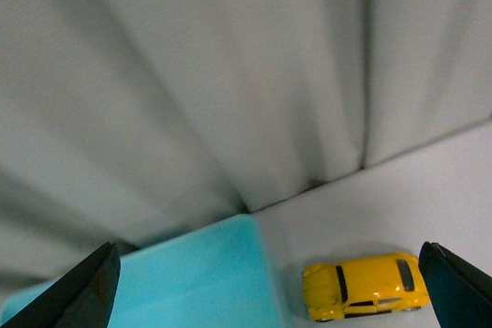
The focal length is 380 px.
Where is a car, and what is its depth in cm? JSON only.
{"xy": [381, 283], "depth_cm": 29.1}
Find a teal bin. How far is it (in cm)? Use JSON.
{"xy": [202, 316], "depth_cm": 36.4}
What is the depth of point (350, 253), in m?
0.351
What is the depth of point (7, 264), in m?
0.347
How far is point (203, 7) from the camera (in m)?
0.182
